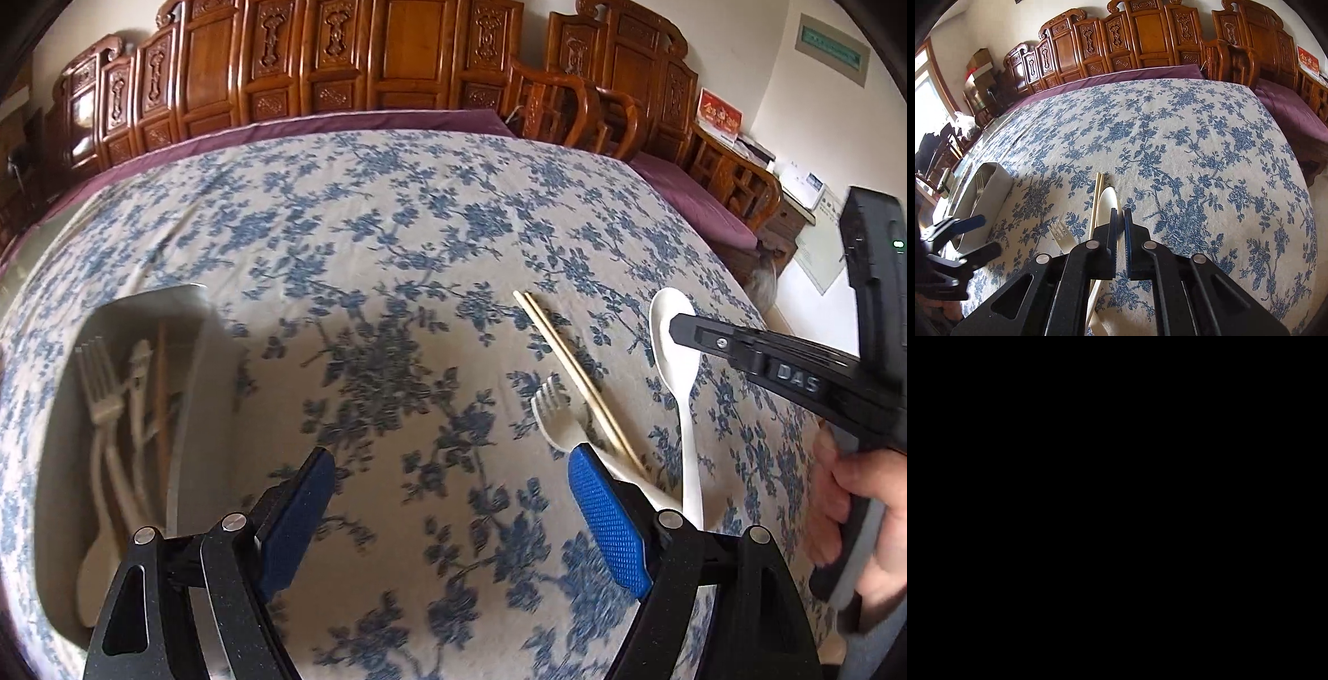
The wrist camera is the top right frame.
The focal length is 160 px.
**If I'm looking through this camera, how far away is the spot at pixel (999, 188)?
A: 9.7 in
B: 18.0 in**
A

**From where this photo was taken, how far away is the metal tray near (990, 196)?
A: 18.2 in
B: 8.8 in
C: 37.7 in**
B

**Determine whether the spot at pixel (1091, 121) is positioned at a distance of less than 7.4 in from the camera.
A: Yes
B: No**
B

